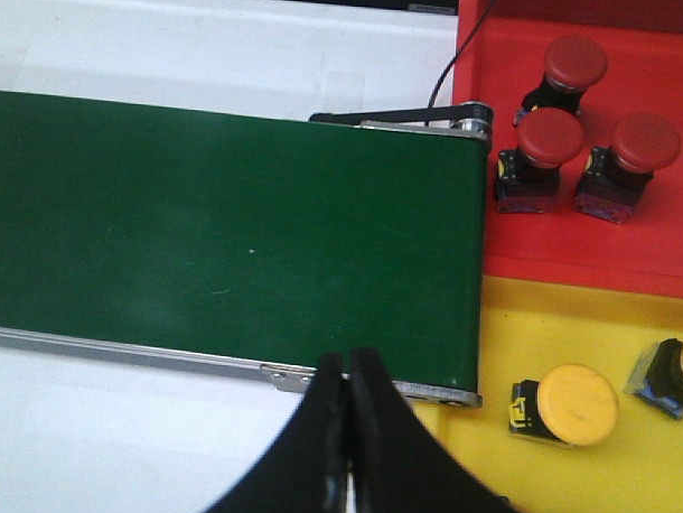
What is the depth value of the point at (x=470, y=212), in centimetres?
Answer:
31.0 centimetres
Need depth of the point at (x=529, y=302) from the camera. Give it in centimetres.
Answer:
35.2 centimetres
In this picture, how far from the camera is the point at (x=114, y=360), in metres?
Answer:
0.358 metres
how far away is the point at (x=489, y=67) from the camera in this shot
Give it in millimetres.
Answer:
433 millimetres
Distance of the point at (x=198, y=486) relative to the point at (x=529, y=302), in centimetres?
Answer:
23.0 centimetres
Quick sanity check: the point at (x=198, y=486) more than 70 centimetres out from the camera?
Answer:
No
